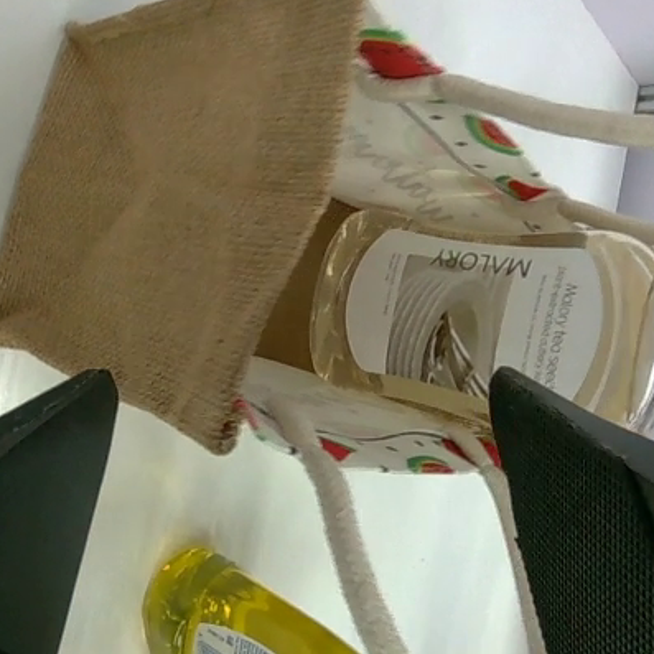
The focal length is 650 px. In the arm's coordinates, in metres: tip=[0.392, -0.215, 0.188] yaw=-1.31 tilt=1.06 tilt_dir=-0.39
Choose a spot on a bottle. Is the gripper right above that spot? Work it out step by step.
Bottle: at (223, 638)
Going straight down, the gripper lands at: (184, 362)
Error right in the image ≈ 0.074 m
Error up in the image ≈ -0.151 m
Image right, in the arm's axes = (cos(yaw), sin(yaw)) = (cos(-1.31), sin(-1.31)) = (0.258, -0.966)
Image up, in the arm's axes = (-sin(yaw), cos(yaw)) = (0.966, 0.258)
Move = error right * image right + error up * image up = 0.074 * (0.258, -0.966) + (-0.151) * (0.966, 0.258) = (-0.127, -0.110) m
New position = tip + move = (0.392, -0.215) + (-0.127, -0.110) = (0.265, -0.325) m
Length of the move = sqrt((-0.127)^2 + (-0.110)^2) = 0.168 m
Lined up (within 0.02 m)? 0.168 >= 0.02, so no
